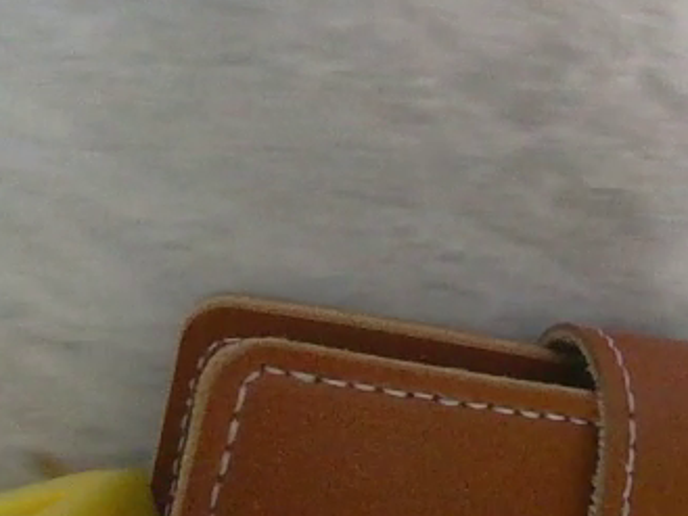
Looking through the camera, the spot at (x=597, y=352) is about 3.6 inches away.
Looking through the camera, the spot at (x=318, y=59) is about 3.4 inches away.
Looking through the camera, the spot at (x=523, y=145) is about 3.6 inches away.
